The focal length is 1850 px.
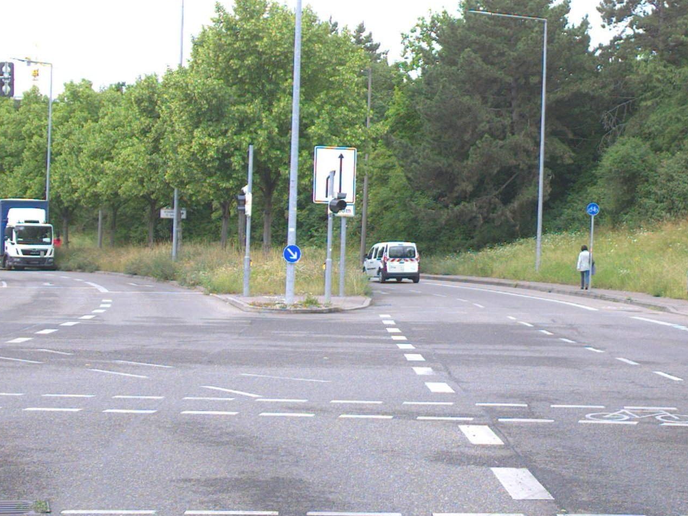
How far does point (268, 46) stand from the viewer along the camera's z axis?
205ft

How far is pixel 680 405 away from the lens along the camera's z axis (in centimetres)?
1814

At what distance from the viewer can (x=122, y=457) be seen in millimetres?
12781

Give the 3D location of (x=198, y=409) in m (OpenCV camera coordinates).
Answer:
(-1.31, 1.36, 16.71)

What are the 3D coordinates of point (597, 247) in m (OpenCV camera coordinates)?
(10.77, -0.44, 78.75)

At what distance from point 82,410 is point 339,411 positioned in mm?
2296

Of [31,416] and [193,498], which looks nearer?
[193,498]

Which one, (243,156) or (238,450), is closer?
(238,450)

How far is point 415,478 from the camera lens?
38.9ft

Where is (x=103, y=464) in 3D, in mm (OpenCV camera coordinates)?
(-1605, 1367, 12380)

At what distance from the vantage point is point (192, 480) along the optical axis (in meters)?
11.5

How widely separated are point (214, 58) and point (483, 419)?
55.4m

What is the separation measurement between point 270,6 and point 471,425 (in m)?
48.2

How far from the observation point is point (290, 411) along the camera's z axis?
16.8 metres

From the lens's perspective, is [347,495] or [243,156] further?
[243,156]

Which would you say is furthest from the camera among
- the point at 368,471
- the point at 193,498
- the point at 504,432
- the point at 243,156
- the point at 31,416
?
the point at 243,156

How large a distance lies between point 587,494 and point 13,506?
347 cm

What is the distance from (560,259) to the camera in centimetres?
7894

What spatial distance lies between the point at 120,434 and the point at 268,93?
161 feet

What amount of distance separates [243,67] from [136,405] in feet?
153

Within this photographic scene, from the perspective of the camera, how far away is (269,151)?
61.5 metres

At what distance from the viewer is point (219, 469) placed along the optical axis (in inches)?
481

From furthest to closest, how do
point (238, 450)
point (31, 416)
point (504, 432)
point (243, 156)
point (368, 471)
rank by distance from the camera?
point (243, 156)
point (31, 416)
point (504, 432)
point (238, 450)
point (368, 471)
